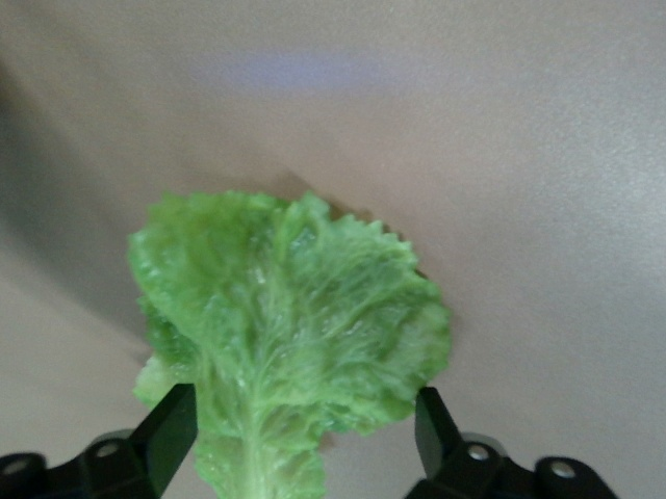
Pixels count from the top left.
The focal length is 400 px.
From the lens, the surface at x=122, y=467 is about 10.1cm away.
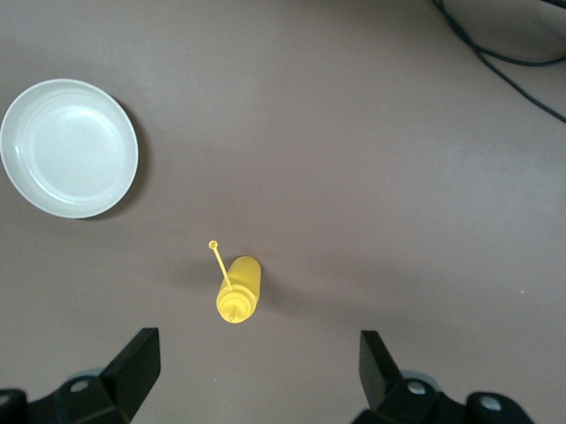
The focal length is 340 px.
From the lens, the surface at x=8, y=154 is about 49.3cm away.
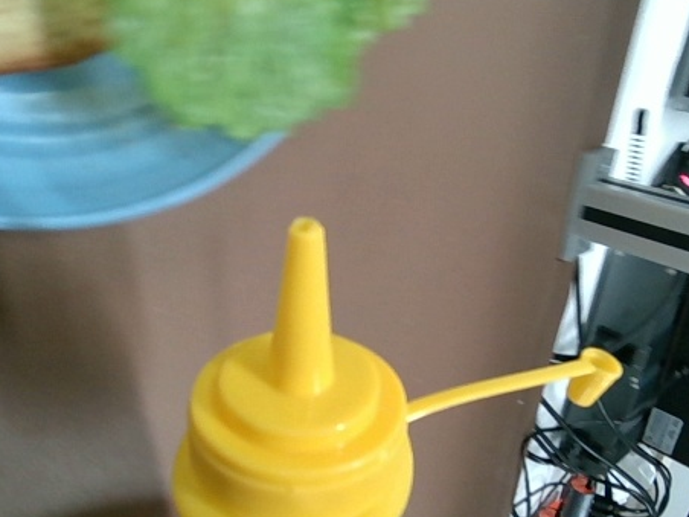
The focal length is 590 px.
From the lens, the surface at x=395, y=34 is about 25.0cm away.
